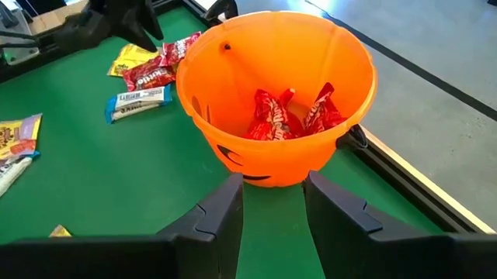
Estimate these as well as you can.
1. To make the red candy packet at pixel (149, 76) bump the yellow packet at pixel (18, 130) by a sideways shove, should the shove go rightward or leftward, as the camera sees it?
Leftward
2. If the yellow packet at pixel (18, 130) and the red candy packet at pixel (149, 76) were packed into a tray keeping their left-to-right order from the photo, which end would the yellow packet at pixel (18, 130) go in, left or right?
Left
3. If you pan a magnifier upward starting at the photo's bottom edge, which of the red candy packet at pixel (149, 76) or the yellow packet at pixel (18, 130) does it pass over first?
The yellow packet
